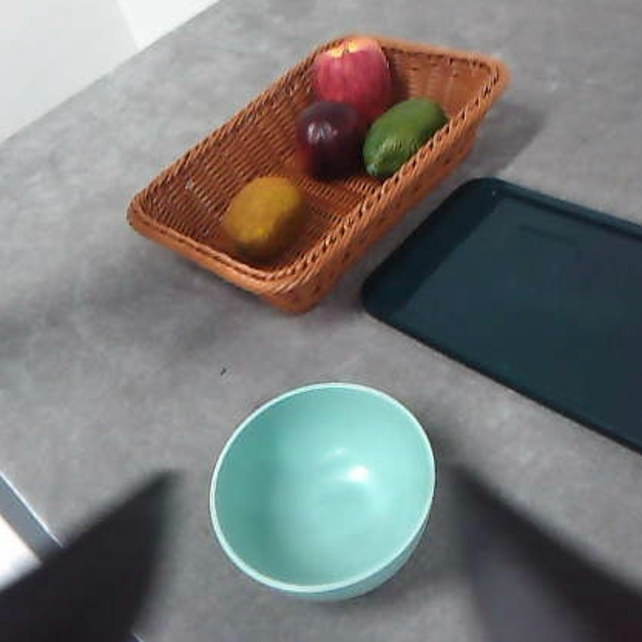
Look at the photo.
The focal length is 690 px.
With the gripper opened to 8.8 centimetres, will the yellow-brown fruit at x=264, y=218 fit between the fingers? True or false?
true
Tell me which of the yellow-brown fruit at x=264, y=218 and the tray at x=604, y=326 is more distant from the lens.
The yellow-brown fruit, I'd say.
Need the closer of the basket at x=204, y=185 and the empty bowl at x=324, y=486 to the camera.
The empty bowl is the nearer one.
